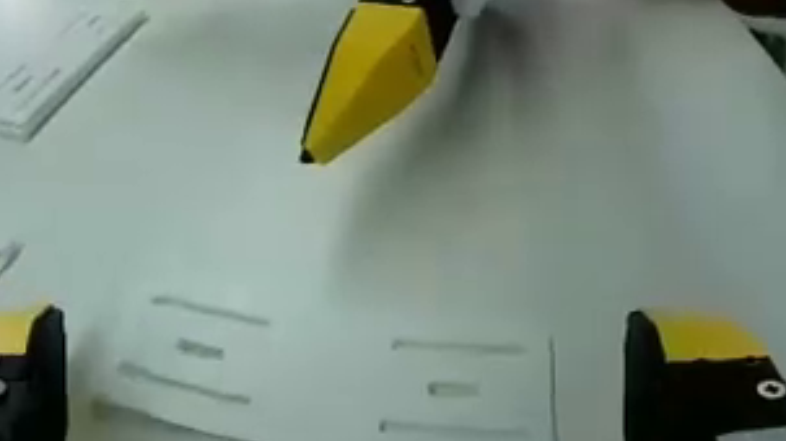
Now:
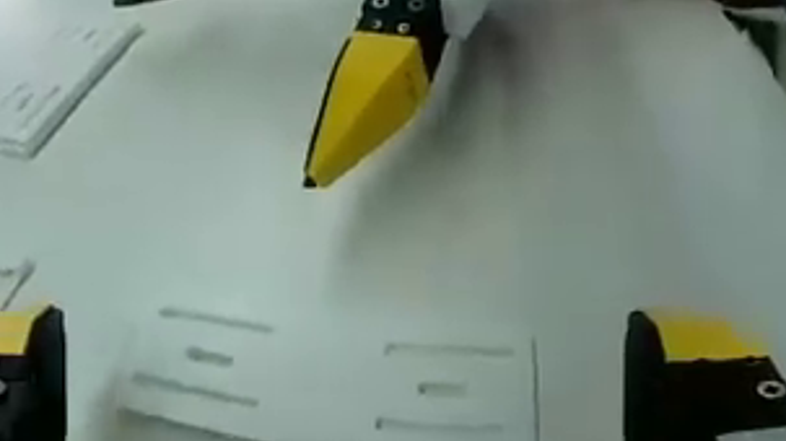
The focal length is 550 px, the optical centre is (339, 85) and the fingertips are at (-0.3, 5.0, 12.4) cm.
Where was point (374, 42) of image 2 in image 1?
[378, 12]
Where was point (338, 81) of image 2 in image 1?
[339, 52]
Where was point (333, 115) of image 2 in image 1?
[333, 86]
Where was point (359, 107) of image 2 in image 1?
[361, 78]
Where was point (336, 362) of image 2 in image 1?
[338, 359]
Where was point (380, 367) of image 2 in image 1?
[386, 364]
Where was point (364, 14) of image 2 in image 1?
out of view
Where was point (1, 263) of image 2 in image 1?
out of view
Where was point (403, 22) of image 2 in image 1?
out of view
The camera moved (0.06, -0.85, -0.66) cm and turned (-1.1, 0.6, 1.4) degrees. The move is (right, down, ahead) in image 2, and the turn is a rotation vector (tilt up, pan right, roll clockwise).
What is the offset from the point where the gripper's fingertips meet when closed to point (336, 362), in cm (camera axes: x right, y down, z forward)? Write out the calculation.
Match in image 1: (338, 359)
Lens distortion: too large to triangulate
Estimated depth ≈ 13.3 cm
Right of the camera ≈ -0.1 cm
Down from the camera ≈ 7.4 cm
From the fingertips = (right, down, depth) - fingertips = (-0.1, 7.4, 13.3) - (-0.3, 5.0, 12.4) = (0.2, 2.4, 0.9) cm
Is that point where the fingertips would close? no
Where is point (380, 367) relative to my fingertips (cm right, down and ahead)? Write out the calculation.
Match in image 1: (386, 364)
Lens distortion: too large to triangulate
Estimated depth ≈ 13.1 cm
Right of the camera ≈ 1.1 cm
Down from the camera ≈ 7.4 cm
From the fingertips = (right, down, depth) - fingertips = (1.1, 7.4, 13.1) - (-0.3, 5.0, 12.4) = (1.4, 2.4, 0.7) cm
Is that point where the fingertips would close? no
